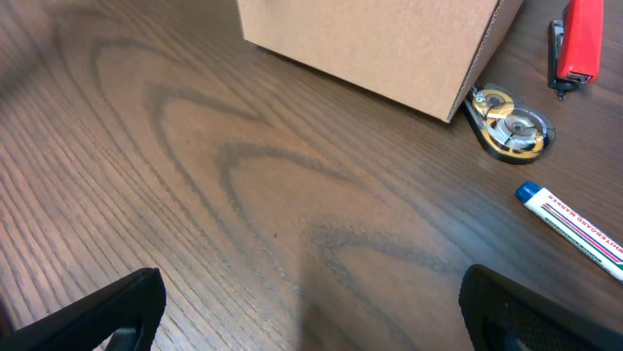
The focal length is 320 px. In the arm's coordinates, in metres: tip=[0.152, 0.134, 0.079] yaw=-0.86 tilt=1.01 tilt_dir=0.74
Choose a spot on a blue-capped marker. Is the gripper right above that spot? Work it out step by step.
Blue-capped marker: pixel (578, 230)
Going straight down, the gripper lands at: (317, 330)
Offset right in the image ≈ 0.153 m
Offset up in the image ≈ 0.049 m
Image right, in the arm's axes = (cos(yaw), sin(yaw)) = (cos(-0.86), sin(-0.86)) = (0.652, -0.758)
Image up, in the arm's axes = (-sin(yaw), cos(yaw)) = (0.758, 0.652)
Move = offset right × image right + offset up × image up = 0.153 × (0.652, -0.758) + 0.049 × (0.758, 0.652) = (0.137, -0.084) m
Target = tip + move = (0.152, 0.134) + (0.137, -0.084) = (0.289, 0.050) m
Length of the move = √(0.137² + (-0.084)²) = 0.161 m
Lined up (within 0.02 m)? 0.161 ≥ 0.02, so no
